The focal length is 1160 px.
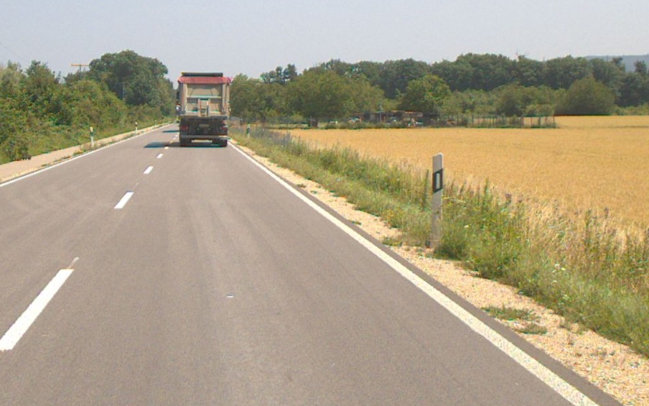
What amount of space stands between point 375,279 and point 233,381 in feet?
14.5

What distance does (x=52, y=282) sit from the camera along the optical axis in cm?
1065

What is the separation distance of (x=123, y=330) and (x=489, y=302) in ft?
11.7

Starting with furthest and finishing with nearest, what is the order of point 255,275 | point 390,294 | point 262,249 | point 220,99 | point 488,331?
point 220,99
point 262,249
point 255,275
point 390,294
point 488,331

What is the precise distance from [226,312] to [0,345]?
6.84 feet

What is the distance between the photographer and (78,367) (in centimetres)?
715

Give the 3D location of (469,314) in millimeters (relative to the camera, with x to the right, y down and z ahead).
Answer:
(1147, 839, 9492)

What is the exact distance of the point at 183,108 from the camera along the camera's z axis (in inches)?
2225

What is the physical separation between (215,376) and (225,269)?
4921 millimetres

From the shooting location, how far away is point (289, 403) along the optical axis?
6591mm

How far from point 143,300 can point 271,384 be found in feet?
10.5

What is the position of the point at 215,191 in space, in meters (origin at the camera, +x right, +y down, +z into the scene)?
(-2.26, -0.22, 24.05)

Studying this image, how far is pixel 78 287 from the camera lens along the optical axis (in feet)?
34.2

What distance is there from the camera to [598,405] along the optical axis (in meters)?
6.57

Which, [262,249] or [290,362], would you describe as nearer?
[290,362]

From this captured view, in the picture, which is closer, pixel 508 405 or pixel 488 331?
pixel 508 405

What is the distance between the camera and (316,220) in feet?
57.8

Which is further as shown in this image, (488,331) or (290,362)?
(488,331)

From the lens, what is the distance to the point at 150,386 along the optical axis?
6696mm

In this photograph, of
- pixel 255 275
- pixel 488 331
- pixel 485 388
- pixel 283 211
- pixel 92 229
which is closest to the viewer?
pixel 485 388

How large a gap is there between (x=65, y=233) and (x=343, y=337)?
7.81m

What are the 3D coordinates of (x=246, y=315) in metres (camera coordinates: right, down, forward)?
(-0.62, 0.84, 9.20)

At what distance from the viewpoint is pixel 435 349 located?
8072 mm
